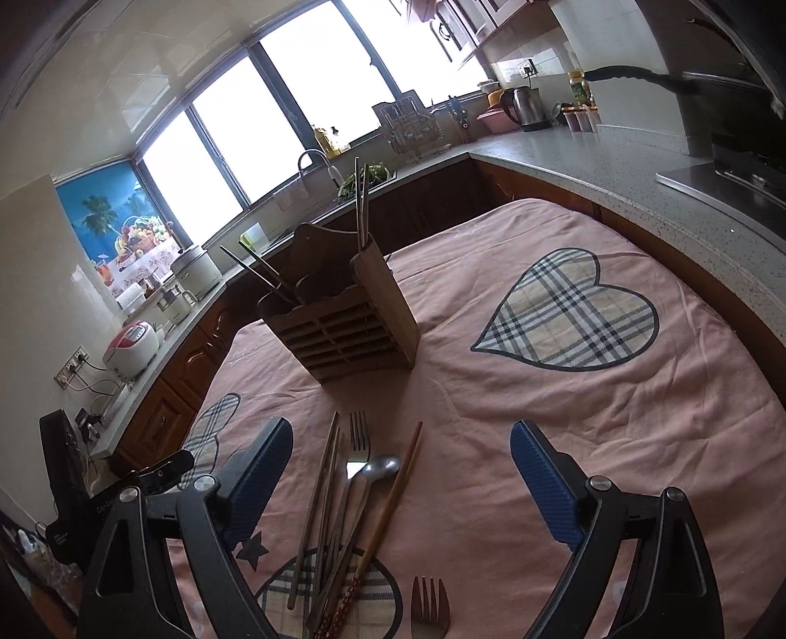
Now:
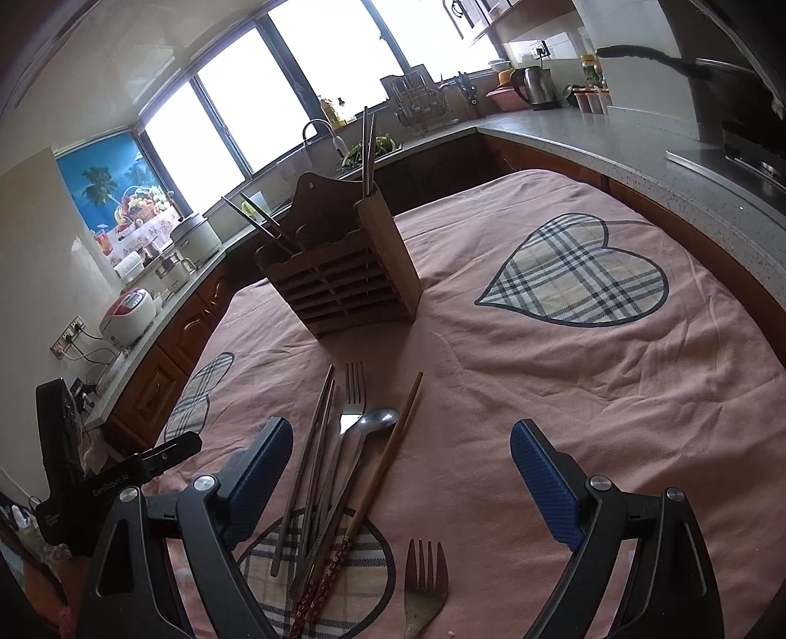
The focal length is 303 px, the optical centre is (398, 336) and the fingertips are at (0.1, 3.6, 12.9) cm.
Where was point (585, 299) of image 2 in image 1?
[577, 342]
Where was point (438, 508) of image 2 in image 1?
[439, 548]
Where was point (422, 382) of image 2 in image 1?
[422, 431]
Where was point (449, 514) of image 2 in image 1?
[448, 554]
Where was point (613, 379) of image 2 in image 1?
[602, 423]
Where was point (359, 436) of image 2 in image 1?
[365, 483]
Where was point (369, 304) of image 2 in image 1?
[368, 352]
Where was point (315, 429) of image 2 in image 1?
[323, 474]
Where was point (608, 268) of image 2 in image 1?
[600, 307]
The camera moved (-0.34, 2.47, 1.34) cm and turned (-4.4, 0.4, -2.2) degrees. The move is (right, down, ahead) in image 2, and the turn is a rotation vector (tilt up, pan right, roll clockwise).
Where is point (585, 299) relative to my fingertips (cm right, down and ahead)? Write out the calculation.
In image 1: (577, 342)
Lens distortion: too large to triangulate
Estimated depth ≈ 21.9 cm
Right of the camera ≈ 15.8 cm
Down from the camera ≈ -3.2 cm
From the fingertips = (right, down, depth) - fingertips = (15.8, -3.2, 21.9) - (0.1, 3.6, 12.9) = (15.7, -6.8, 9.0) cm
Would the fingertips close on that exact spot? no
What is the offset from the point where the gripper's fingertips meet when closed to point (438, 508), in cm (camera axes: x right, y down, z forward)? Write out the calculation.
In image 1: (439, 548)
Lens distortion: too large to triangulate
Estimated depth ≈ 16.0 cm
Right of the camera ≈ 2.4 cm
Down from the camera ≈ 10.3 cm
From the fingertips = (right, down, depth) - fingertips = (2.4, 10.3, 16.0) - (0.1, 3.6, 12.9) = (2.3, 6.7, 3.1) cm
Would the fingertips close on that exact spot? no
